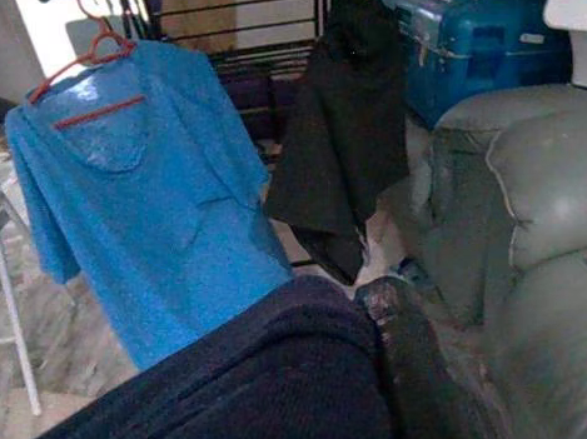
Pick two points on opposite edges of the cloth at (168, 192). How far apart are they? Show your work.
Physical size ≈ 46.1 cm
Edge pixels: (40, 256), (255, 149)
Apparent size = sqrt((255 - 40)^2 + (256 - 149)^2) = 240 px
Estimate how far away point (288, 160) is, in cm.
77.9
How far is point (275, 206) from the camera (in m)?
0.791
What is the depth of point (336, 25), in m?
0.804
